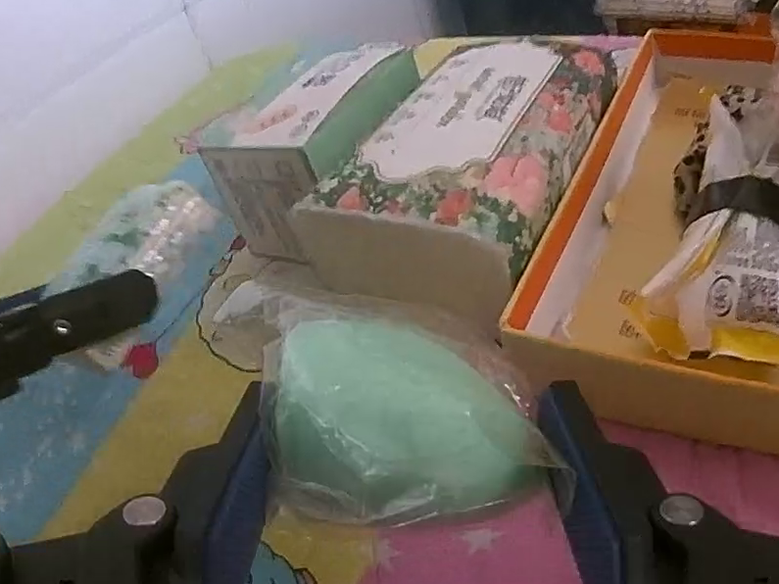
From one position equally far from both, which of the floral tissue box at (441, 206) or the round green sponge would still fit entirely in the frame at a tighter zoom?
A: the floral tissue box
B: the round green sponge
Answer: B
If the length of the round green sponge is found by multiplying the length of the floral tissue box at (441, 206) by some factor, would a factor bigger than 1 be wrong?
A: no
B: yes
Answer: B
